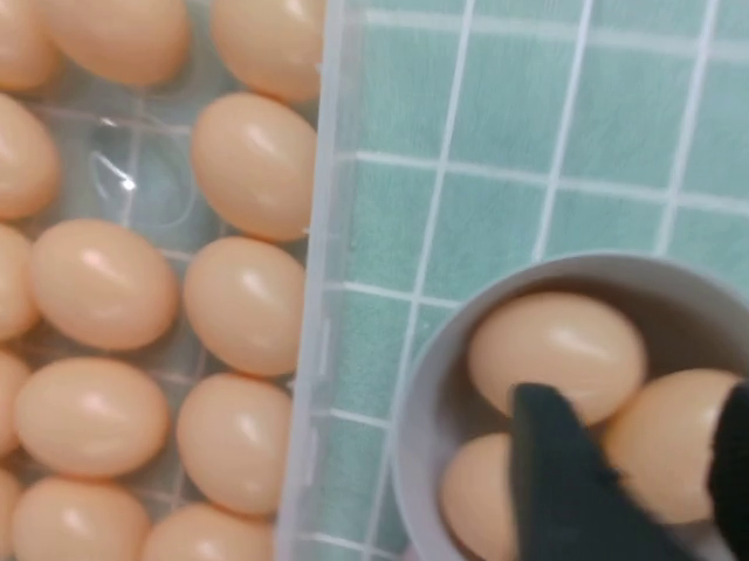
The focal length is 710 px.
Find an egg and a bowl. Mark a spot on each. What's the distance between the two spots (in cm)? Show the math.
Egg: pixel (565, 341), depth: about 20.9 cm
Bowl: pixel (691, 318), depth: about 22.8 cm
Offset in the image plane: about 4.5 cm
Depth offset = 22.8 - 20.9 = 1.9 cm
Distance = sqrt(offset in the image plane^2 + depth offset^2) = sqrt(4.5^2 + 1.9^2) = 4.9 cm
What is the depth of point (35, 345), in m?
0.283
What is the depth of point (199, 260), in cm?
24.2
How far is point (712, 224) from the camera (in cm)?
23.9
